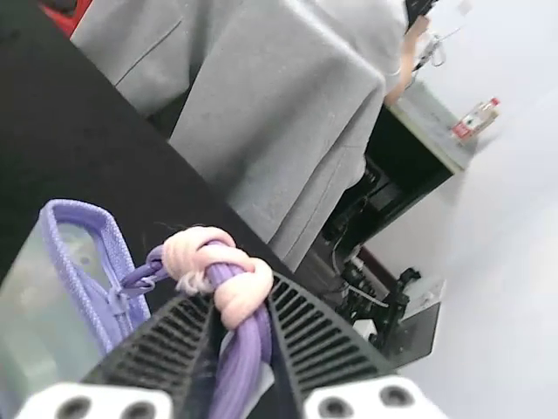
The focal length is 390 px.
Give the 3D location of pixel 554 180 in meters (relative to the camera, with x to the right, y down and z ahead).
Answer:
(1.001, -0.089, 1.406)

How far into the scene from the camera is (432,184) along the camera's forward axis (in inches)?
64.16

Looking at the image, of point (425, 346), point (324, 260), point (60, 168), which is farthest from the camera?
point (324, 260)

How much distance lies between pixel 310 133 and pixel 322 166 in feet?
0.226

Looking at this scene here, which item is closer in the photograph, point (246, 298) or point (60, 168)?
point (246, 298)

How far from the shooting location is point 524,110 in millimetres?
1558

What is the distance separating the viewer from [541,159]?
4.805 ft

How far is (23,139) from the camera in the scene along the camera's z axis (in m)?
0.470

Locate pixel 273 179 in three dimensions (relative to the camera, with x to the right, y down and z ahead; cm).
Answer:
(0.0, -4.9, 74.4)

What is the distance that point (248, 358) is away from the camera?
10.2cm

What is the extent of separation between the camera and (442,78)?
5.540ft

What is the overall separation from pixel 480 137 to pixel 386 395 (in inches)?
72.07

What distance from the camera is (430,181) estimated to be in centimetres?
163.4

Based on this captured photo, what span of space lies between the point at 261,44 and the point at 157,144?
236mm

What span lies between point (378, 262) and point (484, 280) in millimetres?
611

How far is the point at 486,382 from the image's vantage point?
0.975 meters

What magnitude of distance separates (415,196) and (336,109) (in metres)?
1.171

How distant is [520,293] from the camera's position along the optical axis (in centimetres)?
114.3

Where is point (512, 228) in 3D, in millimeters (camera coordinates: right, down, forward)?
(888, 85, 1474)

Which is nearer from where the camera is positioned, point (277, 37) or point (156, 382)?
point (156, 382)

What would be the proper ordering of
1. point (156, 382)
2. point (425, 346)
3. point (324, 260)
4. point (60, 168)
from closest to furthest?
point (156, 382)
point (60, 168)
point (425, 346)
point (324, 260)

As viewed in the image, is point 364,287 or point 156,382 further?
point 364,287

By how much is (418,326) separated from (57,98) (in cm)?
136.8
